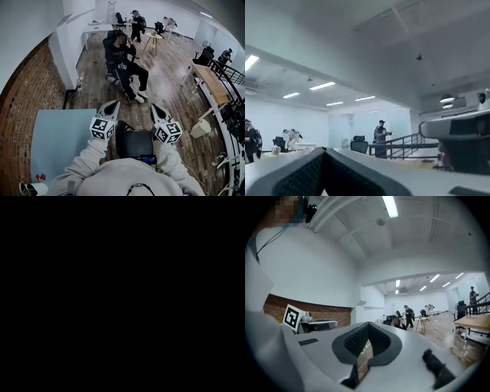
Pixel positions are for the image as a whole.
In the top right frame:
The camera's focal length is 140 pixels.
[request] What's the z-distance of the surface at <337, 64> from the camera in cm?
[reply] About 236 centimetres from the camera.
[request] What's the z-distance of the surface at <294, 1> from the camera in cm?
[reply] About 161 centimetres from the camera.
[request] What's the z-distance of the surface at <339, 71> from the camera in cm?
[reply] About 235 centimetres from the camera.
[request] What's the z-distance of the surface at <278, 10> from the camera in cm?
[reply] About 138 centimetres from the camera.
